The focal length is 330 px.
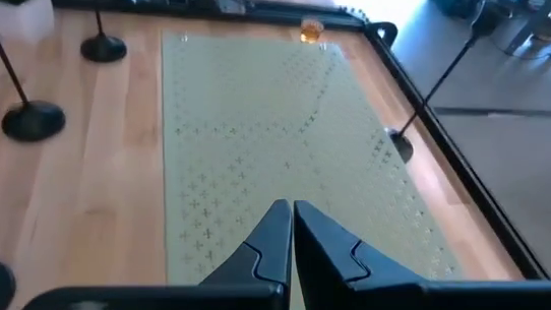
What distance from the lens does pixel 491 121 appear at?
88.84 inches

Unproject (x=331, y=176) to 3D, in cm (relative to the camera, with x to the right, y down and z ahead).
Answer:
(7.9, 3.0, 47.1)

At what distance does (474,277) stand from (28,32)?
71.1cm

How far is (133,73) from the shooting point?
51.6cm

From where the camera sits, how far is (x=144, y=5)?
0.616 metres

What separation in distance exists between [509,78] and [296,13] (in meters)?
2.711

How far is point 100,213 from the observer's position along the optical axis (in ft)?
1.182

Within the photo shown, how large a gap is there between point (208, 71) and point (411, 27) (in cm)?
288.2

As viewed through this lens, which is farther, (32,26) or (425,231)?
(32,26)

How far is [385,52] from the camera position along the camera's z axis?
2.335 feet

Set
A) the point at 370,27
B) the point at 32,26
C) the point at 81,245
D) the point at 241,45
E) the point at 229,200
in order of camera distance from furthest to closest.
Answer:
the point at 370,27, the point at 241,45, the point at 32,26, the point at 229,200, the point at 81,245

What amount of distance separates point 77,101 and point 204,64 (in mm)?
209

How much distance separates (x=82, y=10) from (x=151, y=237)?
0.476 m

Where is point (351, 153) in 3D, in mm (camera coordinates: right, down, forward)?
(115, -1, 509)

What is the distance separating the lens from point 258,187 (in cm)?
43.2

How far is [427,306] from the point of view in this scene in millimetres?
36

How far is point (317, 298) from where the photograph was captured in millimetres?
78

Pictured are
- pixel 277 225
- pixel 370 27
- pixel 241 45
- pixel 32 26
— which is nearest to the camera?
pixel 277 225

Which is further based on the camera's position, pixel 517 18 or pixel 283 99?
pixel 517 18

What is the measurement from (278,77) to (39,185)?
394 millimetres

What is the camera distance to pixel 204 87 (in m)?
0.532

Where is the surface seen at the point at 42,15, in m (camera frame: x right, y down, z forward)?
(-0.358, -0.214, 0.498)

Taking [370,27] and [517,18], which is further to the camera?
[517,18]
